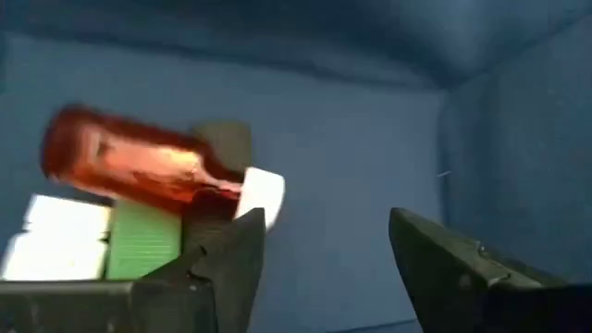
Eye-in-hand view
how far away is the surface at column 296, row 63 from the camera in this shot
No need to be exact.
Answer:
The surface at column 296, row 63 sits about 0.23 meters away.
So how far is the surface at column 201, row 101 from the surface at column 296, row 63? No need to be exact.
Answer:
Estimated: 0.08 meters.
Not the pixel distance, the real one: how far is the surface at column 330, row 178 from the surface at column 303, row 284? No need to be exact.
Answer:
Around 0.08 meters, point to point.
